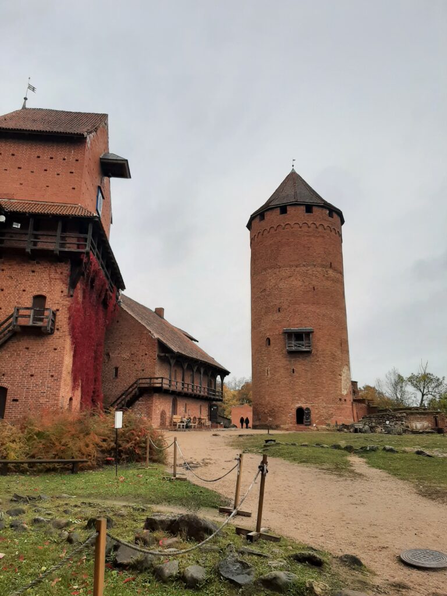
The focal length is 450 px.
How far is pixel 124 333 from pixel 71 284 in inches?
456

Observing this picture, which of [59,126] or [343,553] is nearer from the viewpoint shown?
[343,553]

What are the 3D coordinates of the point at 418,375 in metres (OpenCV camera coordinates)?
(25.93, 10.32, 60.03)

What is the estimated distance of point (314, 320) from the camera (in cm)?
3594

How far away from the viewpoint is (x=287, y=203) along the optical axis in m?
39.3

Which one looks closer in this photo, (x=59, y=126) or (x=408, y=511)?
(x=408, y=511)

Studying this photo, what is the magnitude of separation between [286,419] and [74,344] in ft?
64.7

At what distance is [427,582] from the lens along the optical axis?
5.89 m

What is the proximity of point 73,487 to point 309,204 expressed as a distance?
33.0 metres

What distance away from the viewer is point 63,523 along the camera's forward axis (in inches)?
281

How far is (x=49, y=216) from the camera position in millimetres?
20031

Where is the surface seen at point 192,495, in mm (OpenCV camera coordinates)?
(-717, 4551, 10414)

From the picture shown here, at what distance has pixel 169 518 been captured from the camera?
707 centimetres

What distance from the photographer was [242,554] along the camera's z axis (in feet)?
20.3

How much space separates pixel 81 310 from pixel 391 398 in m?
61.2

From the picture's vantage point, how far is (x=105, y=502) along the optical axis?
937 cm

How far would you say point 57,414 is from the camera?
52.9 ft

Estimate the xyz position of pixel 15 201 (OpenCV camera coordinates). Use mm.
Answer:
(-9815, -4544, 21328)

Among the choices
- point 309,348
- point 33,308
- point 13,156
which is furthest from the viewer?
point 309,348

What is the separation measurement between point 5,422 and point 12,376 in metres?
3.52

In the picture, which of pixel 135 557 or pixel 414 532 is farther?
pixel 414 532

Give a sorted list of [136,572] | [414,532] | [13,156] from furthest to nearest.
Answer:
[13,156]
[414,532]
[136,572]

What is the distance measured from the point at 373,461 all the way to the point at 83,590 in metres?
12.8
